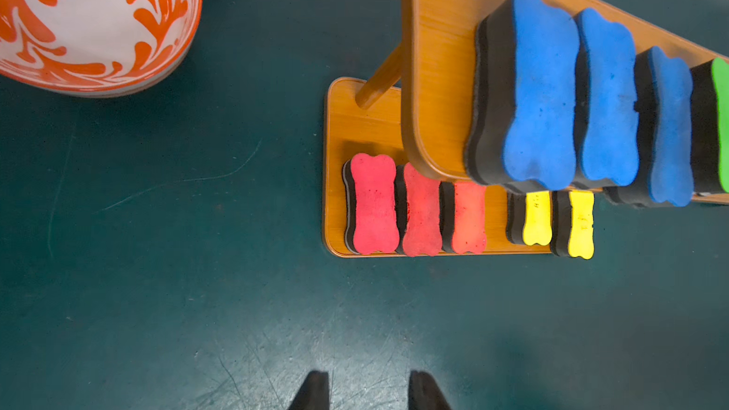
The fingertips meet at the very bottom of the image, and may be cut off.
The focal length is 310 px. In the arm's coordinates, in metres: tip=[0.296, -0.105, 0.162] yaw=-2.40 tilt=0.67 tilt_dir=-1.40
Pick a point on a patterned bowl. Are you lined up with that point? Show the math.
Patterned bowl: at (74, 17)
Spot straight below the gripper: (289, 303)
Error right in the image ≈ -0.130 m
Error up in the image ≈ 0.166 m
Image right, in the arm's axes = (cos(yaw), sin(yaw)) = (cos(-2.40), sin(-2.40)) = (-0.737, -0.675)
Image up, in the arm's axes = (-sin(yaw), cos(yaw)) = (0.675, -0.737)
Move = error right * image right + error up * image up = -0.130 * (-0.737, -0.675) + 0.166 * (0.675, -0.737) = (0.208, -0.035) m
Goal = tip + move = (0.296, -0.105) + (0.208, -0.035) = (0.504, -0.140) m
Length of the move = sqrt(0.208^2 + (-0.035)^2) = 0.211 m
Lined up (within 0.02 m)? 0.211 >= 0.02, so no
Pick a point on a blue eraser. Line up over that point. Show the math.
Blue eraser: at (606, 122)
Spot straight below the gripper: (289, 303)
Error right in the image ≈ 0.102 m
Error up in the image ≈ 0.089 m
Image right, in the arm's axes = (cos(yaw), sin(yaw)) = (cos(-2.40), sin(-2.40)) = (-0.737, -0.675)
Image up, in the arm's axes = (-sin(yaw), cos(yaw)) = (0.675, -0.737)
Move = error right * image right + error up * image up = 0.102 * (-0.737, -0.675) + 0.089 * (0.675, -0.737) = (-0.015, -0.134) m
Goal = tip + move = (0.296, -0.105) + (-0.015, -0.134) = (0.281, -0.239) m
Length of the move = sqrt((-0.015)^2 + (-0.134)^2) = 0.135 m
Lined up before moving (within 0.02 m)? 0.135 >= 0.02, so no
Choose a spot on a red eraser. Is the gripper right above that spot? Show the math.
Red eraser: at (370, 172)
Spot straight below the gripper: (289, 303)
Error right in the image ≈ 0.053 m
Error up in the image ≈ 0.091 m
Image right, in the arm's axes = (cos(yaw), sin(yaw)) = (cos(-2.40), sin(-2.40)) = (-0.737, -0.675)
Image up, in the arm's axes = (-sin(yaw), cos(yaw)) = (0.675, -0.737)
Move = error right * image right + error up * image up = 0.053 * (-0.737, -0.675) + 0.091 * (0.675, -0.737) = (0.022, -0.103) m
Goal = tip + move = (0.296, -0.105) + (0.022, -0.103) = (0.318, -0.208) m
Length of the move = sqrt(0.022^2 + (-0.103)^2) = 0.105 m
Lined up (within 0.02 m)? 0.105 >= 0.02, so no
